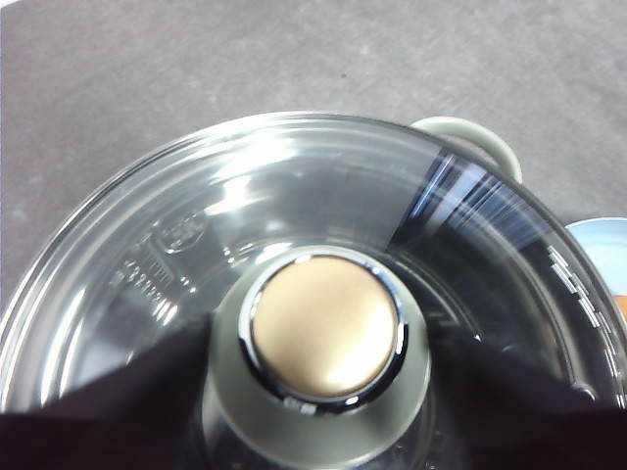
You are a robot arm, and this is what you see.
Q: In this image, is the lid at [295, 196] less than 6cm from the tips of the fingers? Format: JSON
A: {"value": false}
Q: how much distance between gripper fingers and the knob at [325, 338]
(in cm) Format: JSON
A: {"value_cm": 1.2}
